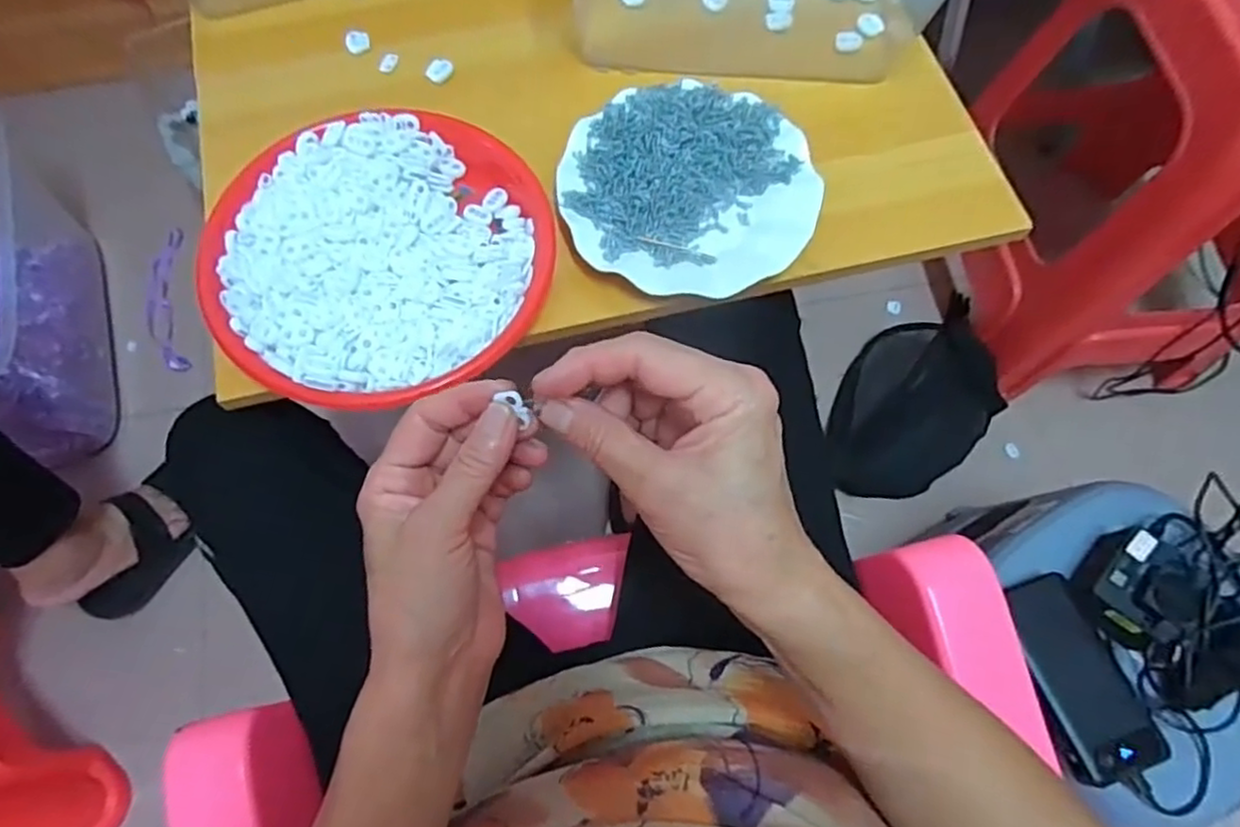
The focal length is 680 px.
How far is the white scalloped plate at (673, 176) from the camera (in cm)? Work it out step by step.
Edge pixels: (554, 188), (824, 188)
True span ≈ 19.7 cm
Span in pixels = 824 - 554 = 270 px
Depth = focal length × true span / span in pixels = 680 × 19.7 / 270 = 49.6 cm
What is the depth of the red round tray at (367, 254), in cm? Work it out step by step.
Edge pixels: (197, 258), (556, 258)
True span ≈ 25.2 cm
Span in pixels = 556 - 197 = 359 px
Depth = focal length × true span / span in pixels = 680 × 25.2 / 359 = 47.7 cm
